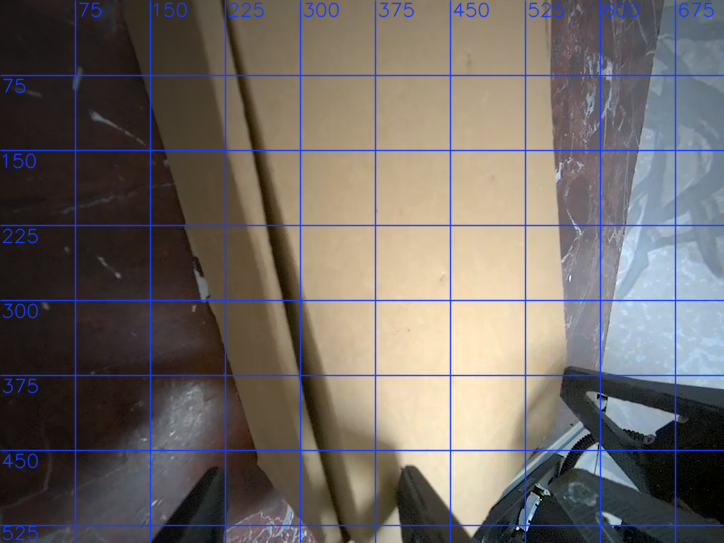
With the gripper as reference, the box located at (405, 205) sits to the right.
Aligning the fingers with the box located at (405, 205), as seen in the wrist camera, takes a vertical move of 6.7 cm up.
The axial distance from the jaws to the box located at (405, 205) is 3.1 cm.
